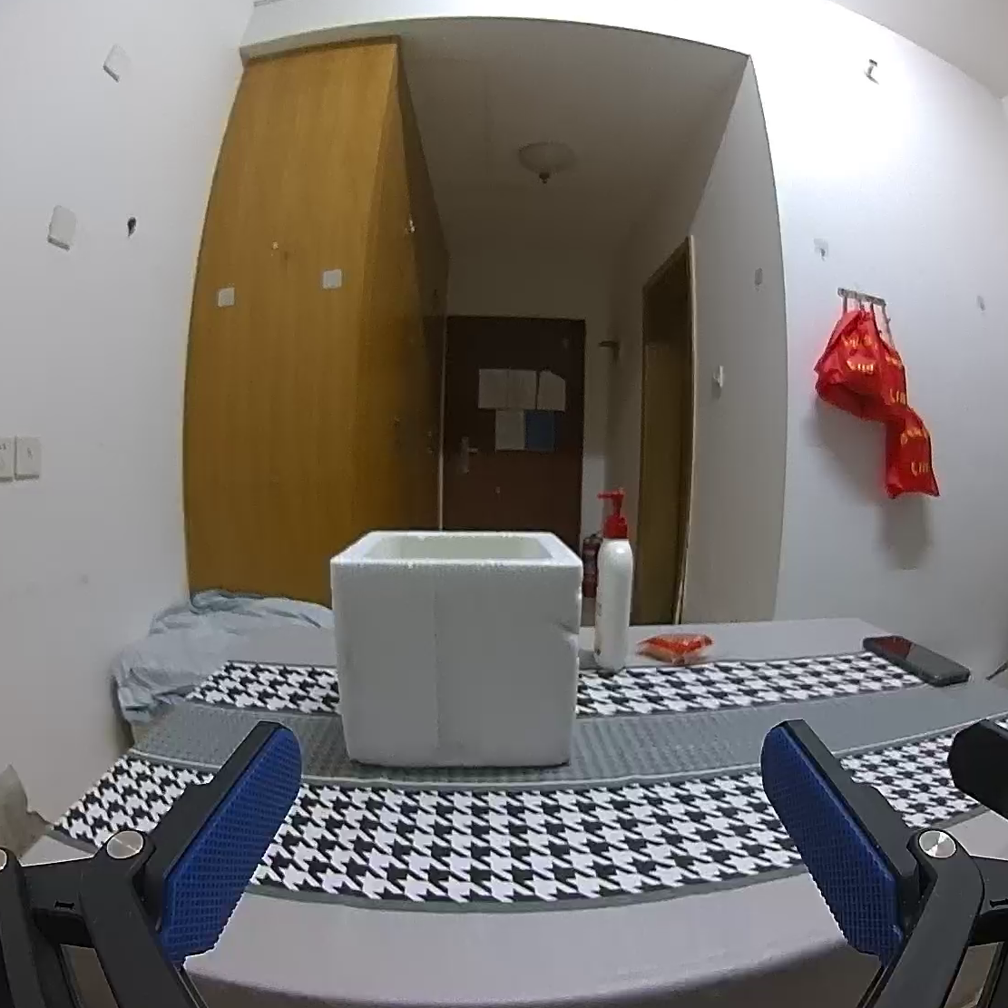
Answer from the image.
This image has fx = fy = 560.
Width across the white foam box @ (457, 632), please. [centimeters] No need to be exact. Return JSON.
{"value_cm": 17}
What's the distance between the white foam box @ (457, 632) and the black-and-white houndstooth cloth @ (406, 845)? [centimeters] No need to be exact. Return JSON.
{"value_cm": 15}
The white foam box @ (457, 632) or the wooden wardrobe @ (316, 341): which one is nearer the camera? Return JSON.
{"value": "white foam box"}
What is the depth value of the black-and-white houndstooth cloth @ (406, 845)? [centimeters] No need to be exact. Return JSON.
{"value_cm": 31}
